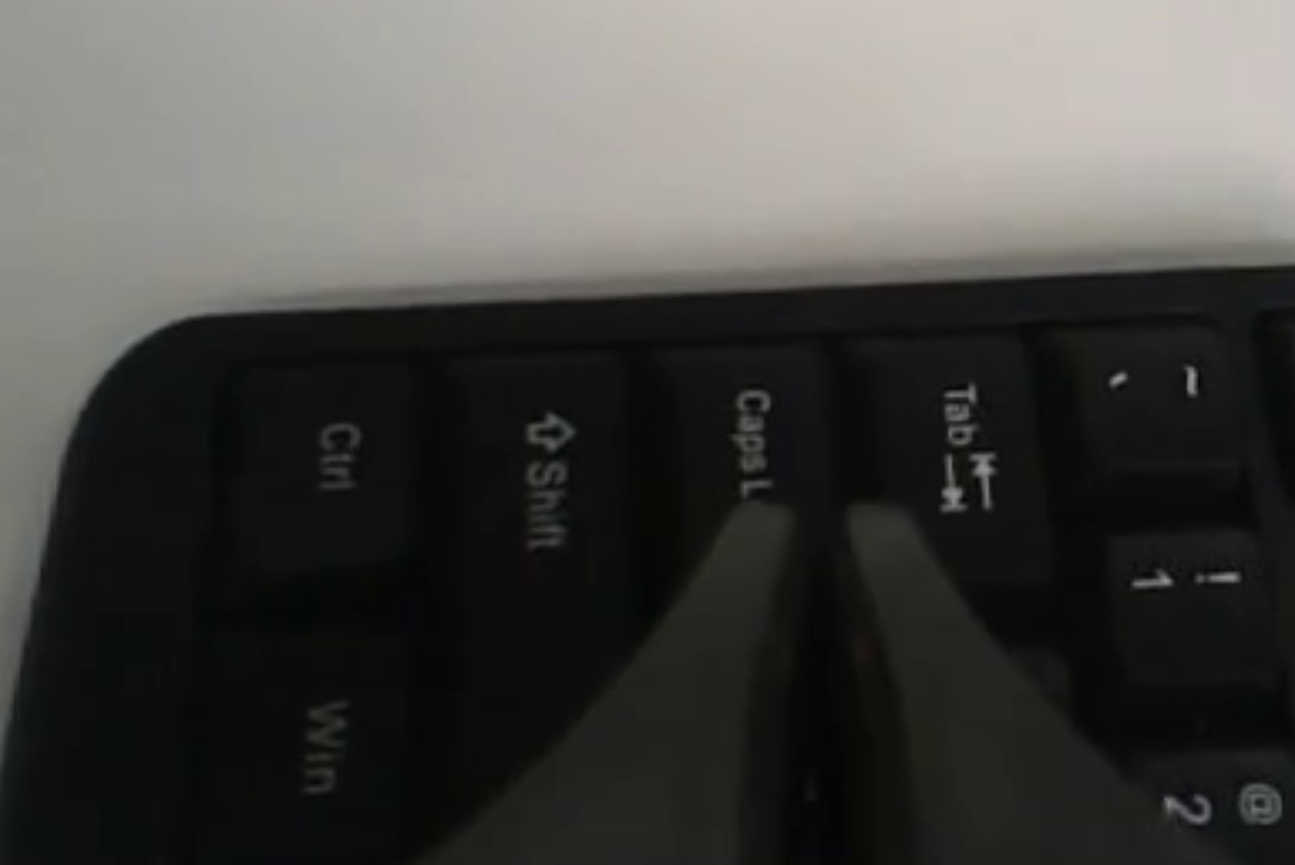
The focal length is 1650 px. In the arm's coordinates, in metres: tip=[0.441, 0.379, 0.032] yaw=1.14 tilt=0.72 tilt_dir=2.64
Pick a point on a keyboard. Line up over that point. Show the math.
Keyboard: pixel (1249, 516)
Spot straight below the gripper: (773, 751)
Error right in the picture ~ 0.041 m
Error up in the picture ~ 0.020 m
Picture right, in the arm's axes = (cos(yaw), sin(yaw)) = (cos(1.14), sin(1.14)) = (0.418, 0.909)
Picture up, in the arm's axes = (-sin(yaw), cos(yaw)) = (-0.909, 0.418)
Move = error right * picture right + error up * picture up = 0.041 * (0.418, 0.909) + 0.020 * (-0.909, 0.418) = (-0.001, 0.046) m
New position = tip + move = (0.441, 0.379) + (-0.001, 0.046) = (0.440, 0.425) m
Distance to move = sqrt((-0.001)**2 + 0.046**2) = 0.046 m
Lined up before moving (within 0.02 m)? 0.046 >= 0.02, so no
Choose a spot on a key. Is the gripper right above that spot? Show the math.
Key: pixel (950, 402)
Spot straight below the gripper: (773, 751)
Error right in the picture ~ 0.014 m
Error up in the picture ~ 0.030 m
Picture right, in the arm's axes = (cos(yaw), sin(yaw)) = (cos(1.14), sin(1.14)) = (0.418, 0.909)
Picture up, in the arm's axes = (-sin(yaw), cos(yaw)) = (-0.909, 0.418)
Move = error right * picture right + error up * picture up = 0.014 * (0.418, 0.909) + 0.030 * (-0.909, 0.418) = (-0.021, 0.025) m
New position = tip + move = (0.441, 0.379) + (-0.021, 0.025) = (0.420, 0.404) m
Distance to move = sqrt((-0.021)**2 + 0.025**2) = 0.033 m
Lined up (within 0.02 m)? 0.033 >= 0.02, so no
